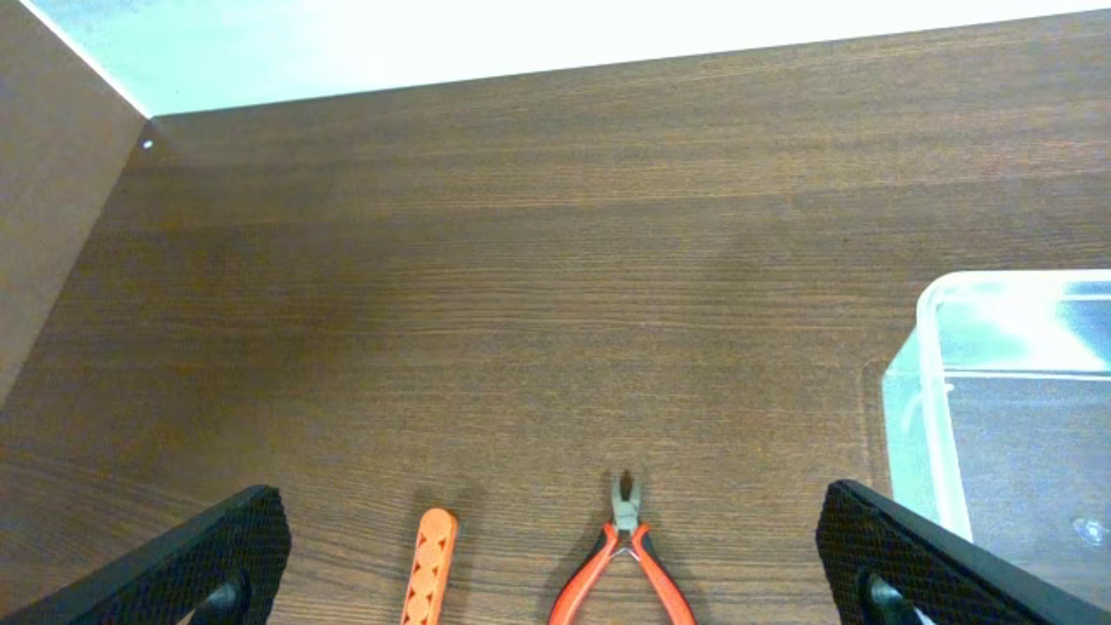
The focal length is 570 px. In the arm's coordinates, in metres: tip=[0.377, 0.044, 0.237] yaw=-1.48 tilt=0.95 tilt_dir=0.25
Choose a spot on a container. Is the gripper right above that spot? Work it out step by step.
Container: at (997, 379)
Going straight down, the gripper lands at: (648, 576)
Offset right in the image ≈ 0.203 m
Offset up in the image ≈ 0.100 m
Image right, in the arm's axes = (cos(yaw), sin(yaw)) = (cos(-1.48), sin(-1.48)) = (0.091, -0.996)
Image up, in the arm's axes = (-sin(yaw), cos(yaw)) = (0.996, 0.091)
Move = offset right × image right + offset up × image up = 0.203 × (0.091, -0.996) + 0.100 × (0.996, 0.091) = (0.118, -0.193) m
New position = tip + move = (0.377, 0.044) + (0.118, -0.193) = (0.495, -0.149) m
Distance to move = √(0.118² + (-0.193)²) = 0.226 m
Lined up (within 0.02 m)? 0.226 ≥ 0.02, so no
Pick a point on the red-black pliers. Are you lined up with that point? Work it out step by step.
Red-black pliers: at (622, 528)
Going straight down, the gripper lands at: (648, 576)
Offset right in the image ≈ -0.013 m
Offset up in the image ≈ 0.025 m
Image right, in the arm's axes = (cos(yaw), sin(yaw)) = (cos(-1.48), sin(-1.48)) = (0.091, -0.996)
Image up, in the arm's axes = (-sin(yaw), cos(yaw)) = (0.996, 0.091)
Move = offset right × image right + offset up × image up = -0.013 × (0.091, -0.996) + 0.025 × (0.996, 0.091) = (0.024, 0.015) m
New position = tip + move = (0.377, 0.044) + (0.024, 0.015) = (0.401, 0.059) m
Distance to move = √(0.024² + 0.015²) = 0.028 m
Lined up (within 0.02 m)? 0.028 ≥ 0.02, so no
